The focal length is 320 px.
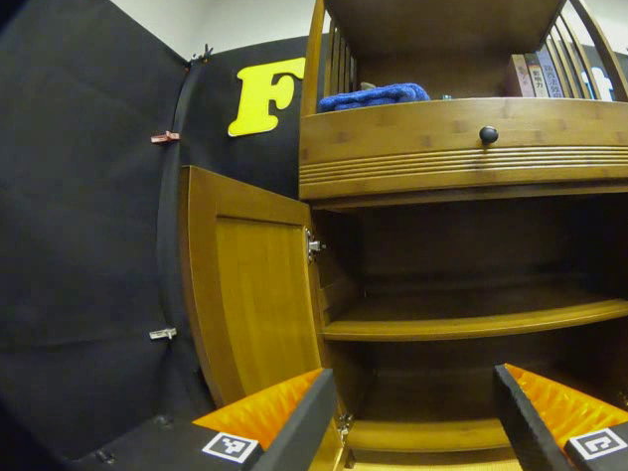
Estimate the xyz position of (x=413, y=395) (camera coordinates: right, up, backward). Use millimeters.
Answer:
(208, -442, -647)

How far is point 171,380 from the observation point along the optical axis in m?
0.926

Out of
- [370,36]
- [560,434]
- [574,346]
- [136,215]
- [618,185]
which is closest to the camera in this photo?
[560,434]

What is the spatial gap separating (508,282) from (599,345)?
0.291 metres

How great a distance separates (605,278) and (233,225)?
658 millimetres

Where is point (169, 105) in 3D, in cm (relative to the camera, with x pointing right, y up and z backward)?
(-59.5, 53.0, -104.3)

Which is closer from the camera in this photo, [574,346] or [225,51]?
[574,346]

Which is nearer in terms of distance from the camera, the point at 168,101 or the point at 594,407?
the point at 594,407

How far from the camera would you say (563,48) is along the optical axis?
1.578 ft

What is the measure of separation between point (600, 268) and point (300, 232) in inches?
23.39

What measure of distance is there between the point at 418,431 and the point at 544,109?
2.264 feet

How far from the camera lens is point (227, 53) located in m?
1.096

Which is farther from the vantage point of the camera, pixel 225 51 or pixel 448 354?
pixel 225 51

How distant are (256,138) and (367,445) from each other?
3.247 ft

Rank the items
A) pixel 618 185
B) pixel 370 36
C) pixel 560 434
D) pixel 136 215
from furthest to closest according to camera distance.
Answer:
1. pixel 136 215
2. pixel 370 36
3. pixel 618 185
4. pixel 560 434

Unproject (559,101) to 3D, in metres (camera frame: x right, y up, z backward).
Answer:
(0.343, 0.228, -0.322)

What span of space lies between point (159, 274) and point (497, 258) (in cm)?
101.7

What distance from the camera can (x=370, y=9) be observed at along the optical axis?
598 millimetres

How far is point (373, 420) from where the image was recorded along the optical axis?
1.847 feet

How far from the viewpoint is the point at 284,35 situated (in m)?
1.076

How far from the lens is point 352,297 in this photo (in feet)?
2.242

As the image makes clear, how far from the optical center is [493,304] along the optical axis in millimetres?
499

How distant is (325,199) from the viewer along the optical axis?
47.7 centimetres
